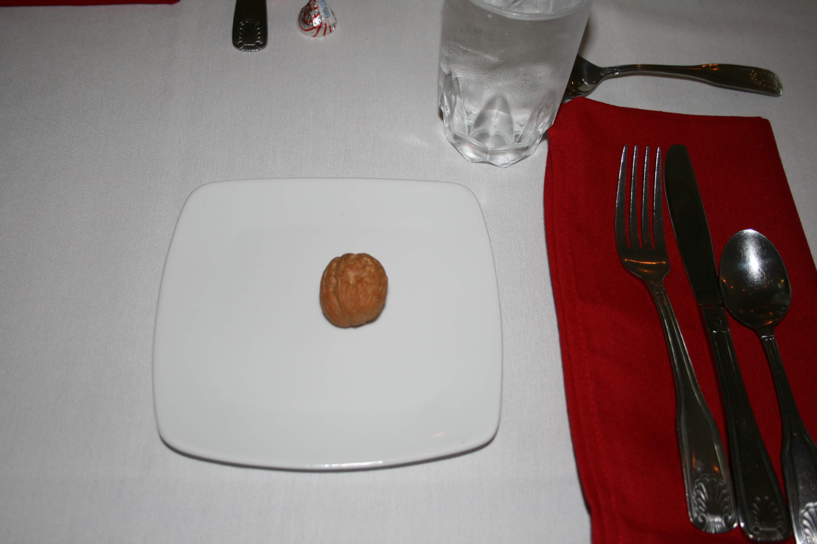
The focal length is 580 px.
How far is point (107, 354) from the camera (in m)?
0.262
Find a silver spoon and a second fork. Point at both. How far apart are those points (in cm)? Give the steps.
Silver spoon: at (699, 72), depth ≈ 36.0 cm
Second fork: at (687, 390), depth ≈ 23.9 cm
Gap across the image ≈ 18.4 cm
Depth gap = 36.0 - 23.9 = 12.1 cm
Total distance = sqrt(gap across the image^2 + depth gap^2) = sqrt(18.4^2 + 12.1^2) = 22.0 cm
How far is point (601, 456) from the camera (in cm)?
23.5
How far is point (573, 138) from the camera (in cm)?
30.6
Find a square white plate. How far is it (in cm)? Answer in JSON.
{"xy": [313, 365], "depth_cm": 24.6}
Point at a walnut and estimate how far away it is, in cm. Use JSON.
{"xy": [353, 289], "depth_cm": 24.2}
